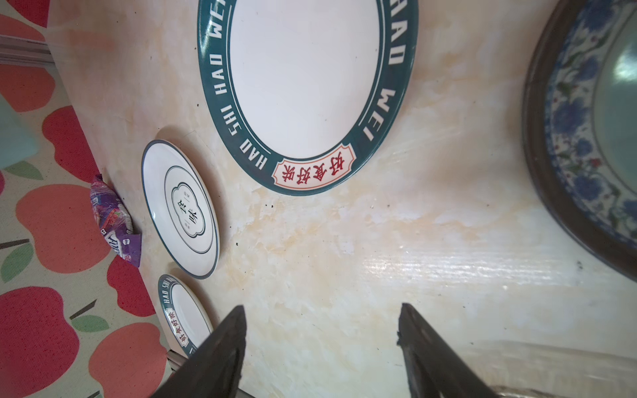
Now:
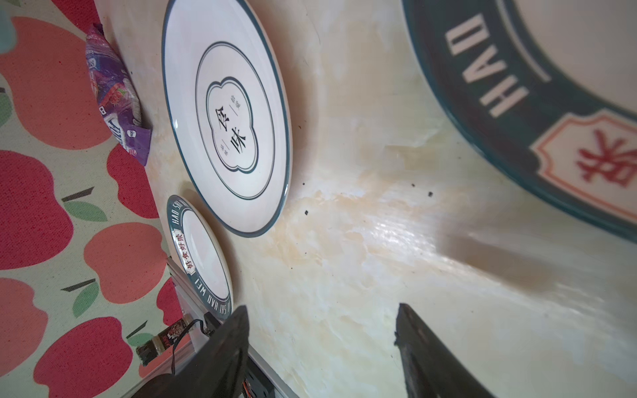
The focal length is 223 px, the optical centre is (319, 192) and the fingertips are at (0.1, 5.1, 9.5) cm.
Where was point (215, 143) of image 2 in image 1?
[181, 223]
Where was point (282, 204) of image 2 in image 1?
[217, 242]
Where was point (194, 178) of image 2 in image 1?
[172, 253]
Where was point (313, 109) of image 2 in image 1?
[221, 185]
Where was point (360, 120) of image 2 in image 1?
[239, 184]
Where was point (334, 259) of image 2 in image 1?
[257, 265]
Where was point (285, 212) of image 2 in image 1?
[227, 250]
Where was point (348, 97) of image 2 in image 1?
[231, 174]
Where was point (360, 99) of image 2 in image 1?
[236, 174]
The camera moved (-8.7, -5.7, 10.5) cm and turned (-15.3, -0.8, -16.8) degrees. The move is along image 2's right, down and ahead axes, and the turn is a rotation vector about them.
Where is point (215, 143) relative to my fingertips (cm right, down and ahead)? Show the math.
Same point in image 1: (181, 223)
Lens distortion: small
Without the rotation = (181, 223) rotated by (15.3, 0.8, 16.8) degrees = (188, 122)
Parallax in x = 188 - 215 = -27 px
Pixels from centre = 188 - 319 = -131 px
Depth = (focal length * move right - pixels from centre * move ahead) / parallax = (223 * (-8.7) - (-131) * 10.5) / (-27) = (-1940.1 - (-1375.5)) / (-27) = -564.6 / (-27) = 20.9 cm
Right of the camera ≈ -9.7 cm
Down from the camera ≈ -4.2 cm
Offset = (right, down, depth) - fingertips = (-9.7, -4.2, 20.9) - (0.1, 5.1, 9.5) = (-9.8, -9.3, 11.4) cm
If I closed now, would that point be between the fingertips? no
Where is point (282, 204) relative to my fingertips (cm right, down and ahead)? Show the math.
Same point in image 1: (217, 242)
Lens distortion: small
Without the rotation = (217, 242) rotated by (15.3, 0.8, 16.8) degrees = (220, 152)
Parallax in x = 220 - 282 = -62 px
Pixels from centre = 220 - 319 = -99 px
Depth = (focal length * move right - pixels from centre * move ahead) / parallax = (223 * (-8.7) - (-99) * 10.5) / (-62) = (-1940.1 - (-1039.5)) / (-62) = -900.6 / (-62) = 14.5 cm
Right of the camera = (x - centre x) * depth / focal length = (282 - 319) * 14.5 / 223 = -2.4 cm
Down from the camera = (y - centre y) * depth / focal length = (204 - 192) * 14.5 / 223 = 0.8 cm
Offset = (right, down, depth) - fingertips = (-2.4, 0.8, 14.5) - (0.1, 5.1, 9.5) = (-2.5, -4.3, 5.0) cm
If I closed now, would that point be between the fingertips? no
